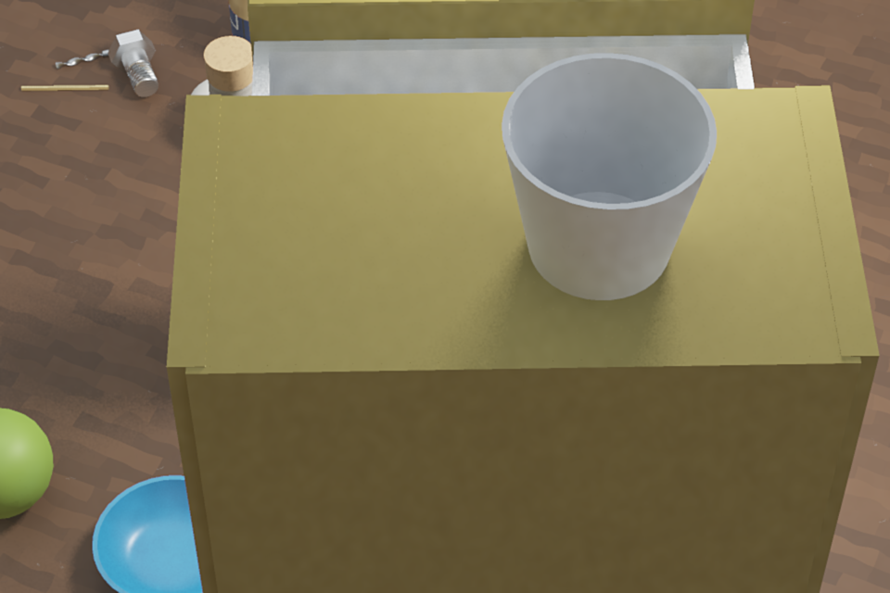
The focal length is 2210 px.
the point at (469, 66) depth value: 114.9 centimetres.
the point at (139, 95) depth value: 171.4 centimetres.
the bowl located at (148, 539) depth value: 146.4 centimetres.
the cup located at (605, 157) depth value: 99.9 centimetres.
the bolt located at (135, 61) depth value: 171.6 centimetres.
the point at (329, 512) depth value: 103.7 centimetres.
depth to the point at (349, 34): 114.0 centimetres.
